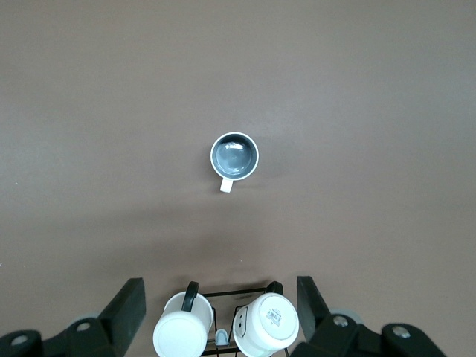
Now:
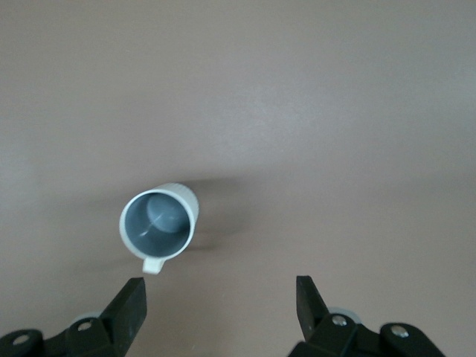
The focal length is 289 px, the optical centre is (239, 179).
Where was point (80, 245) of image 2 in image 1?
[166, 179]
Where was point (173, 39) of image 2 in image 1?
[243, 37]
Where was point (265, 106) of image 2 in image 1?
[304, 87]
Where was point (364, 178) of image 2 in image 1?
[371, 142]
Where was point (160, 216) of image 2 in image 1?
[225, 160]
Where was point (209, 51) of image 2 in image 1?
[267, 47]
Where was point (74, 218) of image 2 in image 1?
[164, 159]
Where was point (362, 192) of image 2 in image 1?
[369, 152]
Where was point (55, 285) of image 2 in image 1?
[145, 208]
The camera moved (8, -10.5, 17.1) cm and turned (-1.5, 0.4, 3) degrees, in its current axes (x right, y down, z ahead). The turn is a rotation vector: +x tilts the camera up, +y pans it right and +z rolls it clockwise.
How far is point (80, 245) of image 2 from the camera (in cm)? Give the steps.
In image 1: (166, 179)
Lens distortion: small
Corrected for the turn = (166, 179) rotated by (1.5, -0.4, -3) degrees = (164, 175)
Disparity in x = 164 - 80 = 84 px
Pixels from centre = 164 - 239 = -75 px
Depth = (focal length · move right - pixels from centre · move ahead) / disparity = (289 · 8 - (-75) · 17.1) / 84 = (2312 - (-1282.5)) / 84 = 3594.5 / 84 = 42.8 cm
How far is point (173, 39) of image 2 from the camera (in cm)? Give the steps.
In image 1: (243, 37)
Lens distortion: small
Corrected for the turn = (243, 37) rotated by (1.5, -0.4, -3) degrees = (233, 28)
Disparity in x = 233 - 173 = 60 px
Pixels from centre = 233 - 239 = -6 px
Depth = (focal length · move right - pixels from centre · move ahead) / disparity = (289 · 8 - (-6) · 17.1) / 60 = (2312 - (-102.6)) / 60 = 2414.6 / 60 = 40.2 cm
